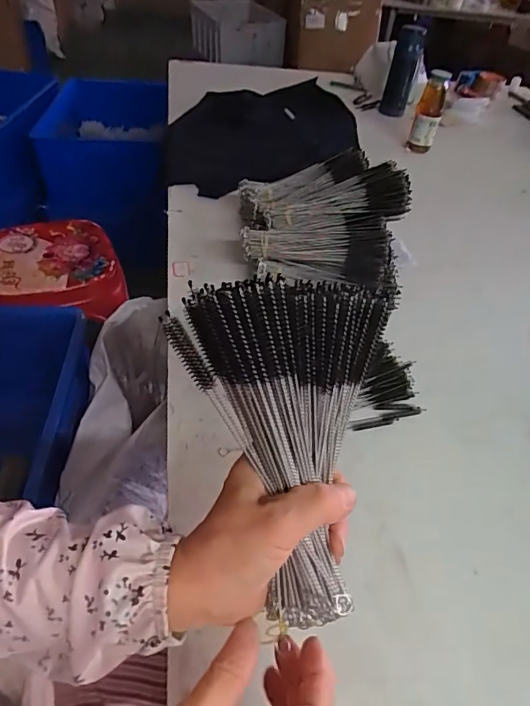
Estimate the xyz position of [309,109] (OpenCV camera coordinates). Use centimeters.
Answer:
(11.5, -63.8, 122.1)

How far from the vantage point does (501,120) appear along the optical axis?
4.309 ft

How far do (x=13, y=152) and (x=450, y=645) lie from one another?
5.724 ft

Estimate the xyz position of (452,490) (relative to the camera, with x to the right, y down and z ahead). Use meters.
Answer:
(0.190, 0.139, 0.476)

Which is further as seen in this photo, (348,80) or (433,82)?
(348,80)

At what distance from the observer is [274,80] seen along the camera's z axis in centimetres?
140.9

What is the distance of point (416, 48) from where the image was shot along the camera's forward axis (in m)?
1.099

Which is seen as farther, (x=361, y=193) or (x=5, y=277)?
(x=5, y=277)

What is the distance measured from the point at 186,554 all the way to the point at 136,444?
0.456 m

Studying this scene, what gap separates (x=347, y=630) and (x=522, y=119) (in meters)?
1.454

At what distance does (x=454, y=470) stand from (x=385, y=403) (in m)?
0.099

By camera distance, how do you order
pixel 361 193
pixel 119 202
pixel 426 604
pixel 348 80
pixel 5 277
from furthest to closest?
pixel 119 202
pixel 348 80
pixel 5 277
pixel 361 193
pixel 426 604

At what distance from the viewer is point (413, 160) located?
1066 mm

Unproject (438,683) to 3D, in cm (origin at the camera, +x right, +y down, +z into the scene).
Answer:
(13.0, 24.7, 35.3)

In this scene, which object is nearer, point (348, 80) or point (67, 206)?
point (348, 80)

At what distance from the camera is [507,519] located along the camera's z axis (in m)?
0.455

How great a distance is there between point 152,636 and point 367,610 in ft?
0.667

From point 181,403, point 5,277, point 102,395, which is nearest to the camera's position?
point 181,403

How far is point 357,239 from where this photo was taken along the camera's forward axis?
637mm

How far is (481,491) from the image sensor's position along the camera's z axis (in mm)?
476

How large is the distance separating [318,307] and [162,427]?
486 mm

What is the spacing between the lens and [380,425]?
0.517 m

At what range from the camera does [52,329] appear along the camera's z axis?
882mm
